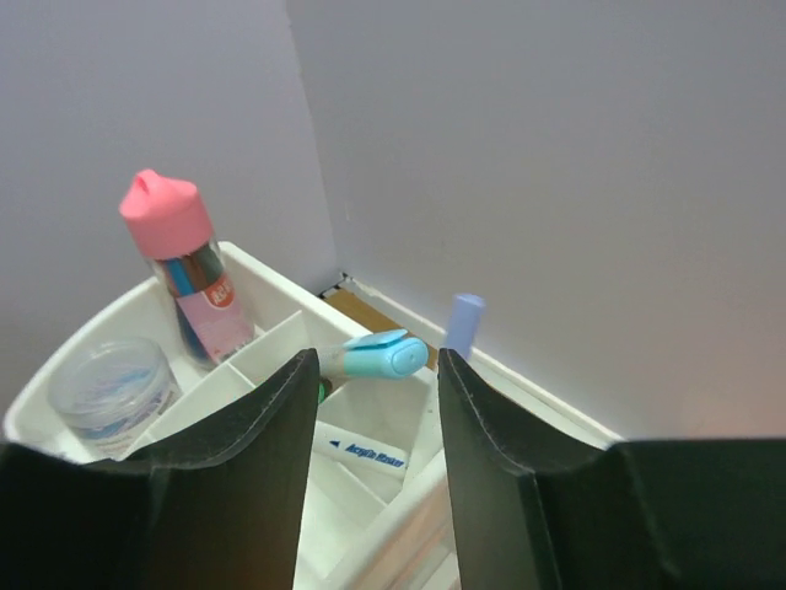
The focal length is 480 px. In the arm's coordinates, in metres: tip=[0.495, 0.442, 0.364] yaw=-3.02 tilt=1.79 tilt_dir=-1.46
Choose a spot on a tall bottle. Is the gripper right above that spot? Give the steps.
Tall bottle: pixel (162, 209)
Spot straight below the gripper: (393, 488)
Error right in the image ≈ -0.117 m
Error up in the image ≈ 0.122 m
Image right, in the arm's axes = (cos(yaw), sin(yaw)) = (cos(-3.02), sin(-3.02)) = (-0.993, -0.121)
Image up, in the arm's axes = (-sin(yaw), cos(yaw)) = (0.121, -0.993)
Move = error right × image right + error up × image up = -0.117 × (-0.993, -0.121) + 0.122 × (0.121, -0.993) = (0.131, -0.107) m
Goal = tip + move = (0.495, 0.442) + (0.131, -0.107) = (0.626, 0.335) m
Distance to move = √(0.131² + (-0.107)²) = 0.169 m
Lined up (within 0.02 m)? 0.169 ≥ 0.02, so no
